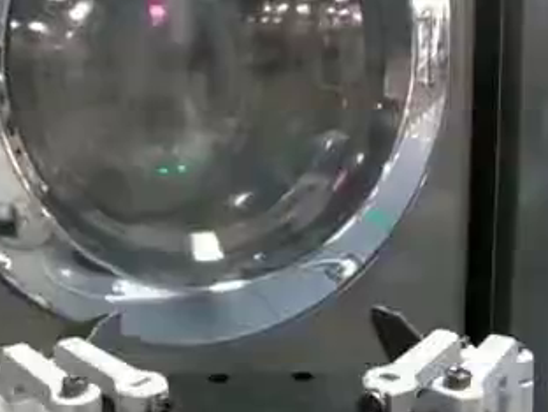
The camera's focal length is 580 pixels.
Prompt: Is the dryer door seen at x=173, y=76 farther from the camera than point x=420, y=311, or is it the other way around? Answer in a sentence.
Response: That would be point x=420, y=311.

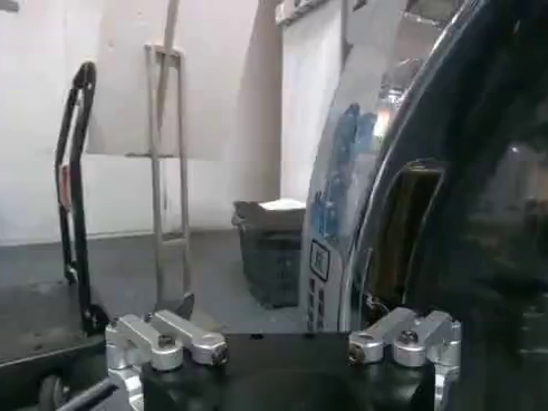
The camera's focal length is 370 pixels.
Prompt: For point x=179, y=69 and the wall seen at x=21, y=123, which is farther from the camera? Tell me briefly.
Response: the wall seen at x=21, y=123

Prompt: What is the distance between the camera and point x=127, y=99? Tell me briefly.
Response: Approximately 120 centimeters.

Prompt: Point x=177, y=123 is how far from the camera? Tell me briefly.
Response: Maybe 133 centimeters.

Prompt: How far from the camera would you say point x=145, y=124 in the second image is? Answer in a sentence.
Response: Point x=145, y=124 in the second image sits about 126 centimeters away.

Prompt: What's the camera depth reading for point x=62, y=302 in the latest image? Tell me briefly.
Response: 111 centimeters or so.

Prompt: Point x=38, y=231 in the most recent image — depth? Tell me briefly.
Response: Roughly 268 centimeters from the viewpoint.

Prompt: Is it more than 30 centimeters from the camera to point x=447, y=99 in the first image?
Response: yes

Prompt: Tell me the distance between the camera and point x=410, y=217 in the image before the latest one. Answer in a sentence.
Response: Point x=410, y=217 in the image before the latest one sits about 77 centimeters away.

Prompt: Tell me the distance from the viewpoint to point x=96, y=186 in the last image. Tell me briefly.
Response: Approximately 279 centimeters.

